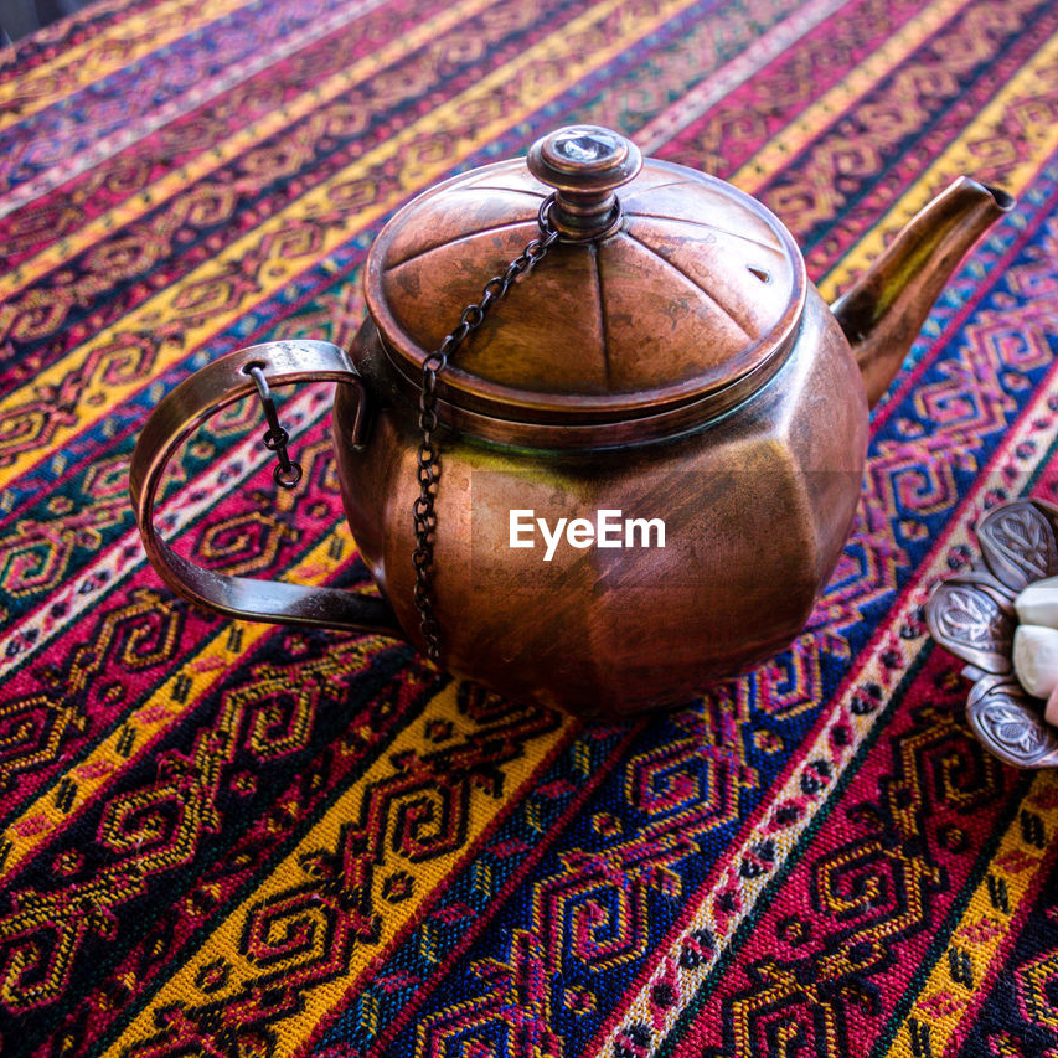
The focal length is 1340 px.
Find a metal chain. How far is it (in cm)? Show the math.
Location: (432, 422)
Opposite edges: (429, 656), (550, 196)
Apparent span = √((550 − 429)² + (656 − 196)²) = 476 px
True span ≈ 9.7 cm
Distance from the camera = focal length × true span ÷ apparent span = 1340 × 9.7 ÷ 476 = 27.3 cm
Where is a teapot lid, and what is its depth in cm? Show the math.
Location: (594, 292)
Opposite edges: (365, 282), (804, 288)
Apparent span = √((804 − 365)² + (288 − 282)²) = 439 px
True span ≈ 8.9 cm
Distance from the camera = focal length × true span ÷ apparent span = 1340 × 8.9 ÷ 439 = 27.2 cm
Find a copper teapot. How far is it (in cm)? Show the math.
Location: (583, 424)
Opposite edges: (151, 558), (1009, 208)
Apparent span = √((1009 − 151)² + (558 − 208)²) = 927 px
True span ≈ 19.4 cm
Distance from the camera = focal length × true span ÷ apparent span = 1340 × 19.4 ÷ 927 = 28.0 cm
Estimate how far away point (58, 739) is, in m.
0.351
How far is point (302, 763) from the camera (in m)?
0.347
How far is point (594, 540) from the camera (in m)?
0.276
